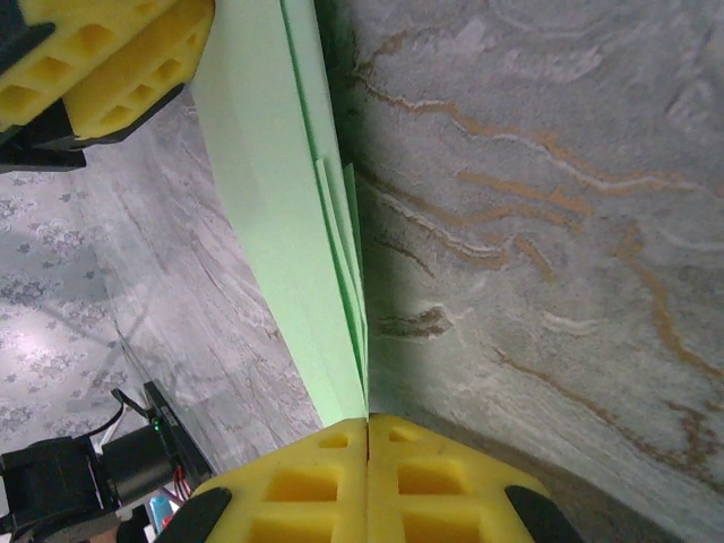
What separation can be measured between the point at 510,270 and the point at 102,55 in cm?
10.7

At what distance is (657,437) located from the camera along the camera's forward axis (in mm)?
60

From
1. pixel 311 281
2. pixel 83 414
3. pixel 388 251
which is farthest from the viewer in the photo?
pixel 83 414

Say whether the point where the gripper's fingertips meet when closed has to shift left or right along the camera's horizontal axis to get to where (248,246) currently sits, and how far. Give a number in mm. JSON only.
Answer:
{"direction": "left", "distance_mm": 41}

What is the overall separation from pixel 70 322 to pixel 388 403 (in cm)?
68.9

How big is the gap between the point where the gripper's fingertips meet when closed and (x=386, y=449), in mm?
19

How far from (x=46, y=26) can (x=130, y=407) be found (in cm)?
51.6

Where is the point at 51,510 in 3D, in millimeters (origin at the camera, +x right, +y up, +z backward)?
(-251, -192, -352)

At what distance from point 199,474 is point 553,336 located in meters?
0.391

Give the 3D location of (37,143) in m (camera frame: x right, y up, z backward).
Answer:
(-0.102, 0.041, -0.137)

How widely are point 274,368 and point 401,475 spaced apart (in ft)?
0.363

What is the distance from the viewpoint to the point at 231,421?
25.6cm

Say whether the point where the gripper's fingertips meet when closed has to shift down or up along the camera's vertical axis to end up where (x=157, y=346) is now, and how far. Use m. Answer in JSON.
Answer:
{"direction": "down", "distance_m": 0.032}

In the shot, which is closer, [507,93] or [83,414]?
[507,93]

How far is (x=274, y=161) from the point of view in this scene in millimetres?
118

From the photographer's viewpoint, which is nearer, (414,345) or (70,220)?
(414,345)

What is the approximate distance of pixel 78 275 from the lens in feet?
2.095

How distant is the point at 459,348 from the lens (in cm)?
8.6

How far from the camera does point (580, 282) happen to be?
6.3 cm

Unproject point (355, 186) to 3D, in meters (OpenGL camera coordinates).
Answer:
(-0.002, 0.019, -0.098)

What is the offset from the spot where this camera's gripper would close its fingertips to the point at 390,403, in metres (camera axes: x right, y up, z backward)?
(0.006, 0.002, -0.019)

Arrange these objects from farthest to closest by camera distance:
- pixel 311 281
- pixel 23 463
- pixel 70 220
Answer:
pixel 70 220 → pixel 23 463 → pixel 311 281

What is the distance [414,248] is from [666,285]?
0.045 m

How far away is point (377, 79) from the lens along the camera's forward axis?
0.274 ft

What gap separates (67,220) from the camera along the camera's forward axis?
0.617m

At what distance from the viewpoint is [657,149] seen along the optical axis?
0.051 metres

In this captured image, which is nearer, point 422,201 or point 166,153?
point 422,201
